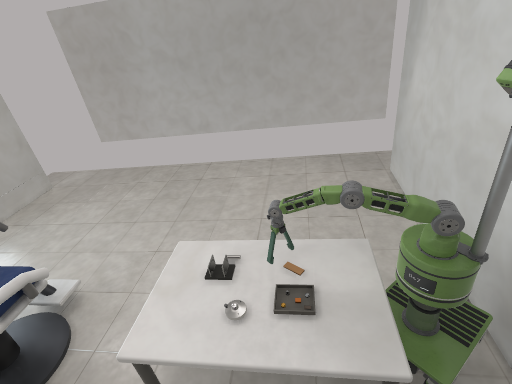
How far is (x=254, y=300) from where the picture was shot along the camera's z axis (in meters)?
1.62

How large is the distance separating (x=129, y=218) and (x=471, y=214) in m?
3.99

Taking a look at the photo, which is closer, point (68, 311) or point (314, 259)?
point (314, 259)

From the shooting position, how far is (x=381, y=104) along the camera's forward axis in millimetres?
6216

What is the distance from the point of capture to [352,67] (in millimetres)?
5916

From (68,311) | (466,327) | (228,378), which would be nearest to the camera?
(466,327)

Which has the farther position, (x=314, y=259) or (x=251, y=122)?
(x=251, y=122)

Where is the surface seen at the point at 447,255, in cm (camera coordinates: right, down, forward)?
(87.5, 29.0, 129.2)

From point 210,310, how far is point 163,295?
1.120 feet

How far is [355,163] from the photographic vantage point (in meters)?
4.66

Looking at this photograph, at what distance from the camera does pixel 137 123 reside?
7208mm

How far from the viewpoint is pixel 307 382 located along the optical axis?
1.94 meters

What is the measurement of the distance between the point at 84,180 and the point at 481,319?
6.12 meters

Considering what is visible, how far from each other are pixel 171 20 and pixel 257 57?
6.340 ft

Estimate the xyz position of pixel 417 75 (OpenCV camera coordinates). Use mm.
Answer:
(1798, -1297, 3150)

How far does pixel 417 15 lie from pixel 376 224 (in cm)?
233.3

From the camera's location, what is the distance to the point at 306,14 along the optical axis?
5.54m

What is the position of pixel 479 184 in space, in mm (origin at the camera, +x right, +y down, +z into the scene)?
(1665, -56, 2108)

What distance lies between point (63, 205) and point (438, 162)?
537.1 cm

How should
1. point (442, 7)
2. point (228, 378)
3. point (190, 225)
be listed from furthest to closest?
point (190, 225) > point (442, 7) > point (228, 378)

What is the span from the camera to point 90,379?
215.4 cm

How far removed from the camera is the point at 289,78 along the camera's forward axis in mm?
6186

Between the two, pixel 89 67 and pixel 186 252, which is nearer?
pixel 186 252
